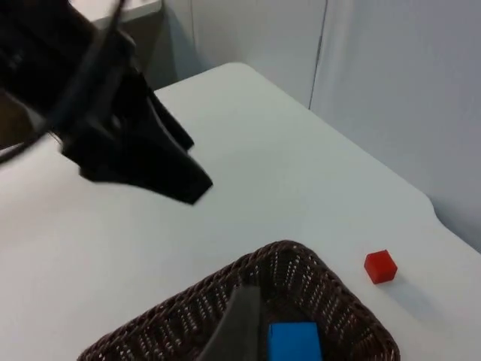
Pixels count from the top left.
viewer distance to the big blue cube: 0.467 meters
the red block est. width: 0.039 meters
farther object (the counter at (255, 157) | the basket): The counter
the red block distance from lens: 0.576 meters
